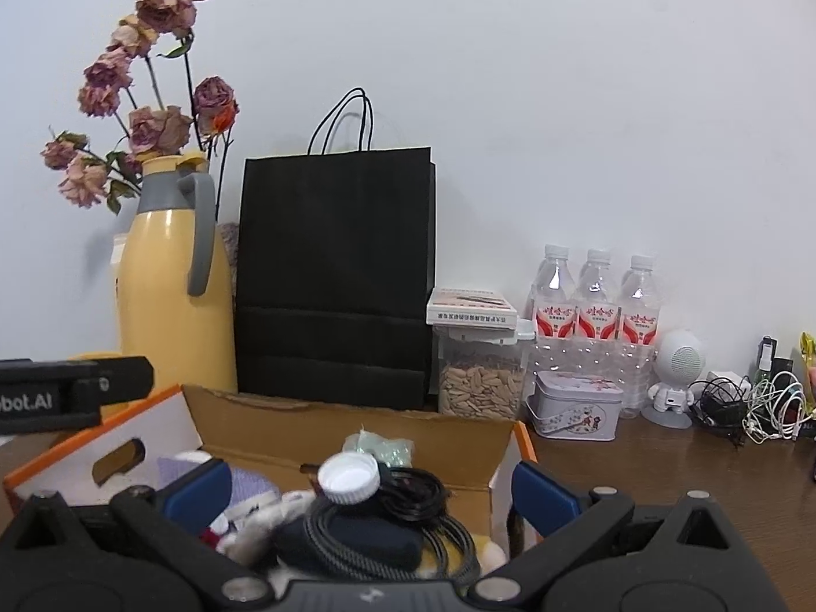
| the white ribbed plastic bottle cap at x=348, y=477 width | 31 millimetres |
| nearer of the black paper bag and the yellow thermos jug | the yellow thermos jug |
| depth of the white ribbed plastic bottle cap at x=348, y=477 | 206 millimetres |
